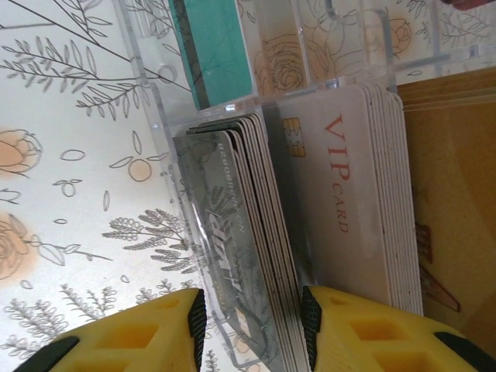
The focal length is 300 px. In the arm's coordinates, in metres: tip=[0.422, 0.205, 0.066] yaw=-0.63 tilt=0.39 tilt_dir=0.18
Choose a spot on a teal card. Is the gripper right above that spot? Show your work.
Teal card: pixel (213, 54)
Spot straight below the gripper: (254, 301)
Offset right in the image ≈ -0.002 m
Offset up in the image ≈ 0.084 m
Image right, in the arm's axes = (cos(yaw), sin(yaw)) = (cos(-0.63), sin(-0.63)) = (0.808, -0.589)
Image up, in the arm's axes = (-sin(yaw), cos(yaw)) = (0.589, 0.808)
Move = offset right * image right + offset up * image up = -0.002 * (0.808, -0.589) + 0.084 * (0.589, 0.808) = (0.048, 0.069) m
Goal = tip + move = (0.422, 0.205) + (0.048, 0.069) = (0.470, 0.274) m
Length of the move = sqrt(0.048^2 + 0.069^2) = 0.084 m
Lined up (within 0.02 m)? 0.084 >= 0.02, so no
